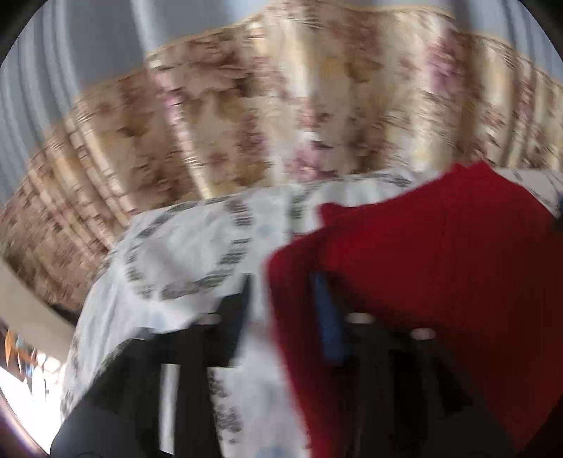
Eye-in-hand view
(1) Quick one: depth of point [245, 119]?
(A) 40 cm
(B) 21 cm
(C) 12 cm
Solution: A
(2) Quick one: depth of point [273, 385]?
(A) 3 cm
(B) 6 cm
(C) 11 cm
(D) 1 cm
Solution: C
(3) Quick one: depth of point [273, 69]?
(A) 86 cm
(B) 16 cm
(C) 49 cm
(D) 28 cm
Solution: D
